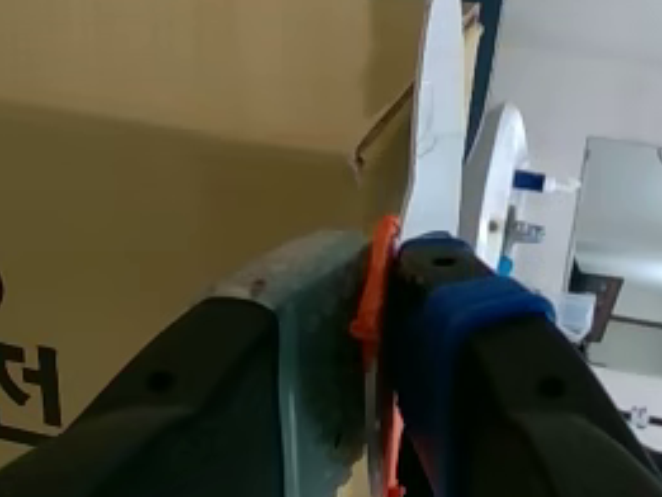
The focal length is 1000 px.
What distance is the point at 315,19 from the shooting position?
0.631 feet

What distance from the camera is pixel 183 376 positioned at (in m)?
0.09

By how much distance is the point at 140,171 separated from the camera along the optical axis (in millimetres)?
145

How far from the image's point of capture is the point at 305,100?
0.496 ft

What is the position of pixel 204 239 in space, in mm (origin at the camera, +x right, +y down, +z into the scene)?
(-18, -1, 146)

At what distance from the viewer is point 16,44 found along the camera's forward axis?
16.7 centimetres

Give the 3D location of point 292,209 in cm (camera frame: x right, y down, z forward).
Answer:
(-0.5, -0.5, 13.9)

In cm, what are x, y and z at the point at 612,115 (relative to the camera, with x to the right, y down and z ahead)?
(83.5, -39.6, 287.0)

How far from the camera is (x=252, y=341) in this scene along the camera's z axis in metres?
0.10

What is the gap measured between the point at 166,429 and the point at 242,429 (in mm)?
12

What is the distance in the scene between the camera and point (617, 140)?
286.1 cm

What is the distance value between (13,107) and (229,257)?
37mm

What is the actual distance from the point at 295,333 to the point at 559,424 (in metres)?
0.03

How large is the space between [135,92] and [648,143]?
2.86 metres

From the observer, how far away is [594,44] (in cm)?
277.6

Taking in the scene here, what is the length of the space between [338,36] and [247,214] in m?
0.05

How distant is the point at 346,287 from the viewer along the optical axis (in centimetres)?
11.3

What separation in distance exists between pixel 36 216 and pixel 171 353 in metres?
0.07
